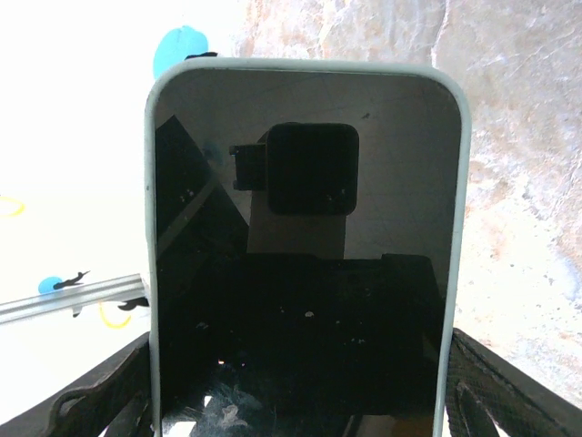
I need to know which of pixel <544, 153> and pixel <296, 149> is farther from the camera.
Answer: Pixel <544, 153> lies farther out.
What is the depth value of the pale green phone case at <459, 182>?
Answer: I'd estimate 82mm.
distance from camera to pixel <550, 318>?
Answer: Looks like 174mm.
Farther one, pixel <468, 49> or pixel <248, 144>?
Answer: Pixel <468, 49>, it's more distant.
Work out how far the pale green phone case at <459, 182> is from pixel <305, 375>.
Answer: About 58mm.
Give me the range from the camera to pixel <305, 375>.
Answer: Somewhere near 85mm.
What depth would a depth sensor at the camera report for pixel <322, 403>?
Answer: Around 85mm.
